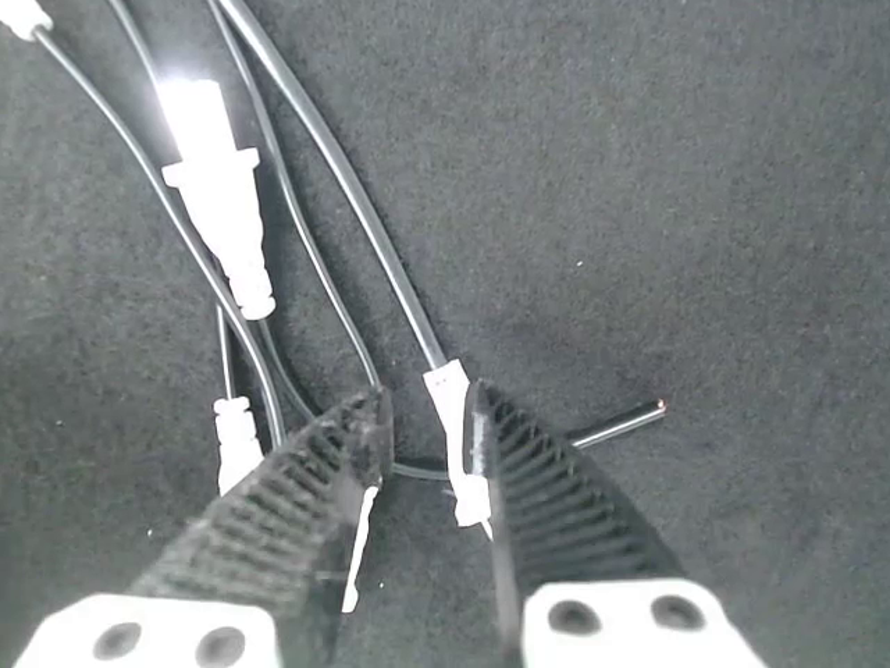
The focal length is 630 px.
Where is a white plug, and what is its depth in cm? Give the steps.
Position in the image: (214, 181)
Edge pixels: (189, 215), (254, 177)
Size in pixels = √((254 − 189)² + (215 − 177)²) = 75 px
Physical size ≈ 1.7 cm
Distance = focal length × physical size ÷ size in pixels = 630 × 1.7 ÷ 75 = 14.3 cm
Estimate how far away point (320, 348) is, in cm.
15.9
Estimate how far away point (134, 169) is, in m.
0.149
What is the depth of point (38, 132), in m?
0.146
